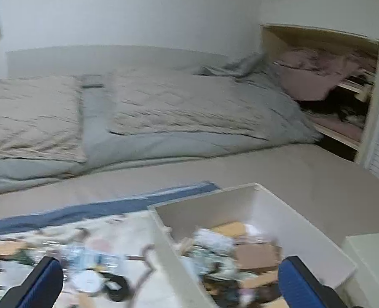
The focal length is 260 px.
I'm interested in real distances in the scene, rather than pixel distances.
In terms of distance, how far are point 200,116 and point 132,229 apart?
59.7 cm

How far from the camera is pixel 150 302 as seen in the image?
15.26 inches

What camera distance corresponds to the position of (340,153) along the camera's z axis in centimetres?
120.0

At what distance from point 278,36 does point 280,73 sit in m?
0.34

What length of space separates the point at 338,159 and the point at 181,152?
2.518ft

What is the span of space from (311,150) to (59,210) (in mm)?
1106

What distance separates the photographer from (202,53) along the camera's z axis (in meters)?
1.37

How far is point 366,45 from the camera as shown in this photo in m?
1.00

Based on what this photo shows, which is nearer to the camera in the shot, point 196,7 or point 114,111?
point 114,111

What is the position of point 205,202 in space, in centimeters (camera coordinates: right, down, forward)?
(3.5, 10.1, 53.6)

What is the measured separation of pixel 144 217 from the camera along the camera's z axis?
0.58 m

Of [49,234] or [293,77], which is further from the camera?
[293,77]

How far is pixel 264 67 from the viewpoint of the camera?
4.852 feet

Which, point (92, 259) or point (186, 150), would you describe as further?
point (186, 150)

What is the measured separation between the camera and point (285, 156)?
3.573ft

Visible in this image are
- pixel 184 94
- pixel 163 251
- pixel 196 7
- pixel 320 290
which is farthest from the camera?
pixel 196 7

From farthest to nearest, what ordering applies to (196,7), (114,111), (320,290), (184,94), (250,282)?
1. (196,7)
2. (184,94)
3. (114,111)
4. (250,282)
5. (320,290)

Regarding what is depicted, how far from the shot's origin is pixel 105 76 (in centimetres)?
108.3

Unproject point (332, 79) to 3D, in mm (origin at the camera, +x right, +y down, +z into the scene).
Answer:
(727, -393, 1136)

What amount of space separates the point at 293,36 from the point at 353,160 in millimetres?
924

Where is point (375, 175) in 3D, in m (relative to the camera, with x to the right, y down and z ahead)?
(0.870, 0.068, 0.976)

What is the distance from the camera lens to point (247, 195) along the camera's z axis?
1.917ft

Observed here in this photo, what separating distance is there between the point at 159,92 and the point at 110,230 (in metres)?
0.64
